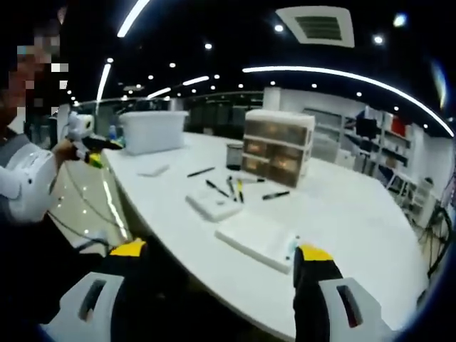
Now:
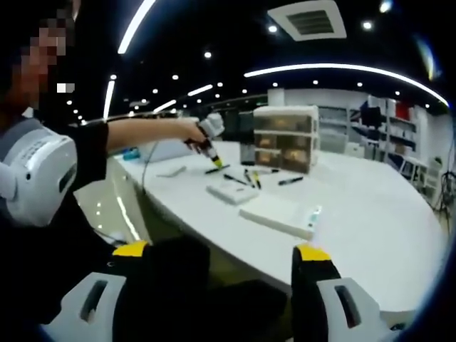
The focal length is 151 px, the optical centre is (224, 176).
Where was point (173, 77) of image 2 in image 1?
[170, 65]
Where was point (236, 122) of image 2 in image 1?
[228, 115]
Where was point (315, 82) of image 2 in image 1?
[314, 85]
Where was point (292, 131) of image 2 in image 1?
[284, 141]
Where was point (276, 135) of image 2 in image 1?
[266, 142]
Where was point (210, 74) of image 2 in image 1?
[208, 65]
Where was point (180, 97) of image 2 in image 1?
[175, 85]
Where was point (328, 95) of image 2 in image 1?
[325, 100]
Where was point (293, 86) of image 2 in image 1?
[291, 87]
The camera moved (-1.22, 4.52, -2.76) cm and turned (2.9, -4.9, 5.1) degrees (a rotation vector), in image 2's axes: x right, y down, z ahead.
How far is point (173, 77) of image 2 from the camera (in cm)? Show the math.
Match in image 1: (170, 65)
Lens distortion: too large to triangulate
Estimated depth ≈ 377.1 cm
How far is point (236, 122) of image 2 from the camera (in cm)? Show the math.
Match in image 1: (228, 115)
Lens distortion: small
Corrected for the turn = (228, 115) rotated by (-2.9, 4.9, -5.1) degrees = (236, 123)
Parallax in y = 123 − 122 = 1 px, too small to triangulate
Estimated depth ≈ 540.2 cm
